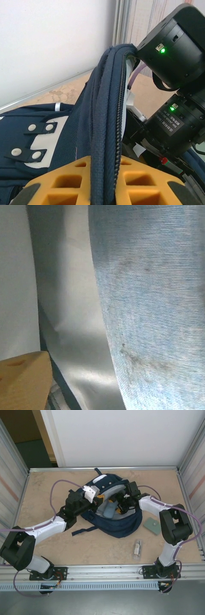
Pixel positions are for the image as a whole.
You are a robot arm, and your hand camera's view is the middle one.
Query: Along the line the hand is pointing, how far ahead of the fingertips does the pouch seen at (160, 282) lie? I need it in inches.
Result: 0.6 in
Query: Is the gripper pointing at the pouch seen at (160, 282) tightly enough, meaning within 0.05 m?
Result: yes
